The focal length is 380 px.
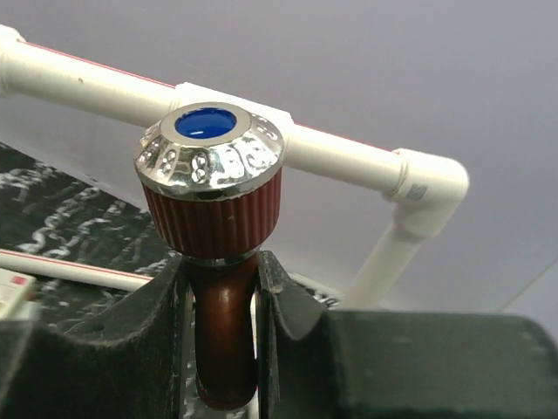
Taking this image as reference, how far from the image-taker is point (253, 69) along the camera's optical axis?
0.568 metres

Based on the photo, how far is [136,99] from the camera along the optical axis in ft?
0.605

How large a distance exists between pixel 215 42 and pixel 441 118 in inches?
13.53

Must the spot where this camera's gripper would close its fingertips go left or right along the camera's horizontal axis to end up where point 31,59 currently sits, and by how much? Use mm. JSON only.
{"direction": "left", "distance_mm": 97}

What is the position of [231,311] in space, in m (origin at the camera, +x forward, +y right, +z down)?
(0.116, -0.015, 0.031)

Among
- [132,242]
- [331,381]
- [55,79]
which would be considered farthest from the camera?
[132,242]

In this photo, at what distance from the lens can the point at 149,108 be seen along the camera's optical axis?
0.612ft

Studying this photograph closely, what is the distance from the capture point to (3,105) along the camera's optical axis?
68.5 cm

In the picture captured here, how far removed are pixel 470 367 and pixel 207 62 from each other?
604 millimetres

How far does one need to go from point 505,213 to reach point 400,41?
0.993ft

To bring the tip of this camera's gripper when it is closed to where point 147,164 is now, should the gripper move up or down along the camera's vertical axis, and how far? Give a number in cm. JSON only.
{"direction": "up", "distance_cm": 3.0}

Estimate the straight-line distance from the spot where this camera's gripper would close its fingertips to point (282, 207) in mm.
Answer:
524

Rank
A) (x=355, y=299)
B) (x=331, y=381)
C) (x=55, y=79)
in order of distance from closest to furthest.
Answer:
(x=331, y=381)
(x=55, y=79)
(x=355, y=299)

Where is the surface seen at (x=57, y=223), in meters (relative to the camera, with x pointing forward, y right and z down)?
(0.597, -0.369, 0.023)

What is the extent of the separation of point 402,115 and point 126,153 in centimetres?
46.8

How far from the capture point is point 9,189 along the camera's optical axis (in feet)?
2.012

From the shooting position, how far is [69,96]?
0.179 metres

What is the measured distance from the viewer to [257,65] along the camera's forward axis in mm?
563

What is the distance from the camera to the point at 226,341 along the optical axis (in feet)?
0.379

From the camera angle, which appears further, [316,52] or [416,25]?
[316,52]

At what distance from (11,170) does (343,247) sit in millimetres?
624

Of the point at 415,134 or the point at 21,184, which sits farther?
the point at 21,184

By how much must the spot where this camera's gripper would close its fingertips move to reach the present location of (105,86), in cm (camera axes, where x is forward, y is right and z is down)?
(3.2, -6.5, -8.0)

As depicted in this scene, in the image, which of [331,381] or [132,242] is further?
[132,242]

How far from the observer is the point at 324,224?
67.2 centimetres

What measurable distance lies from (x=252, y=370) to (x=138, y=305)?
52 millimetres

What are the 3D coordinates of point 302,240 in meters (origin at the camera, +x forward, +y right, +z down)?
(0.696, 0.042, 0.057)
